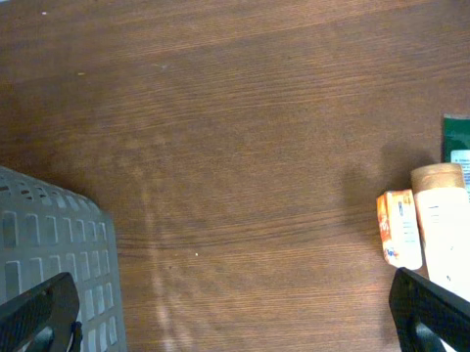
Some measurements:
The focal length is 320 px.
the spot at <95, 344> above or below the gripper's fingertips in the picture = below
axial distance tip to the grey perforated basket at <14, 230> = 11.2 cm
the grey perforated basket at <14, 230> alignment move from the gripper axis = 15.6 cm left, 6.0 cm down
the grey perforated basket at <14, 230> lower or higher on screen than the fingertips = higher
